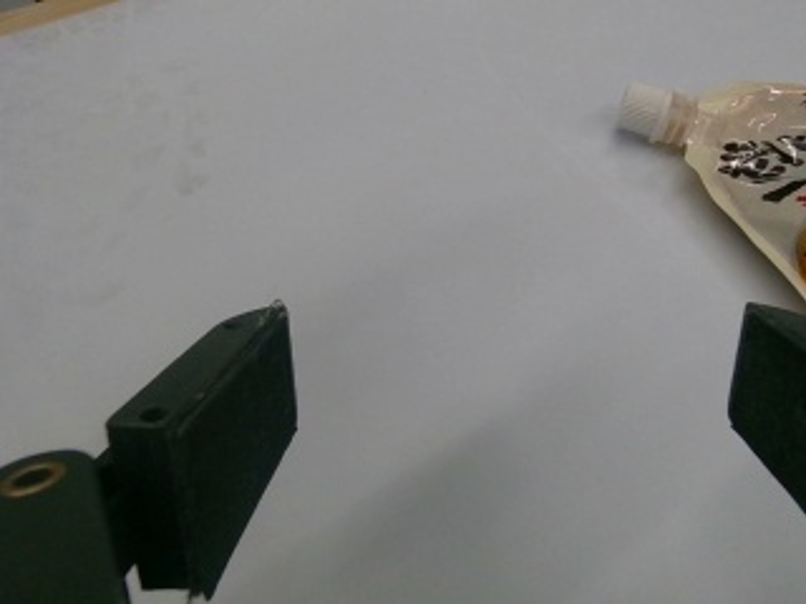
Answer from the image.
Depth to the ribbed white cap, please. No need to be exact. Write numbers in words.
twenty centimetres

